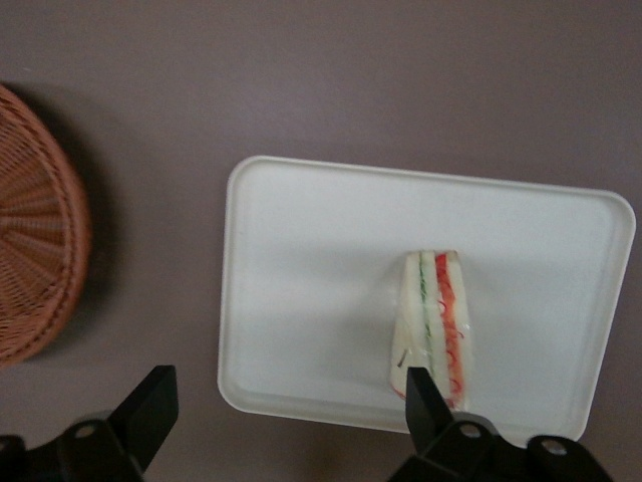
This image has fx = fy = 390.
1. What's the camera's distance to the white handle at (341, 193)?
White handle not found
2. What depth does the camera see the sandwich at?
331 mm
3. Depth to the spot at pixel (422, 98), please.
350 mm
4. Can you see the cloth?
No
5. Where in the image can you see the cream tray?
(301, 260)
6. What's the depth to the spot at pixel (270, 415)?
415 mm
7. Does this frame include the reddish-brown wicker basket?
Yes
